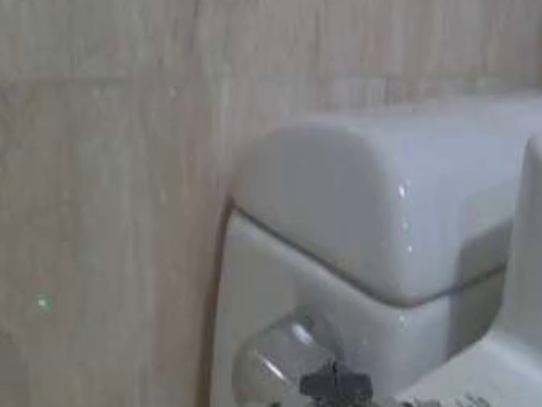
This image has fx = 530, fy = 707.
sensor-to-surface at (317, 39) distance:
433 mm
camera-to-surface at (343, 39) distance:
453 mm
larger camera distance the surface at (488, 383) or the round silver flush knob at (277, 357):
The round silver flush knob at (277, 357)
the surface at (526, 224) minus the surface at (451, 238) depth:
-40 mm
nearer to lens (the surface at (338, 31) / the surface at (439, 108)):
The surface at (439, 108)
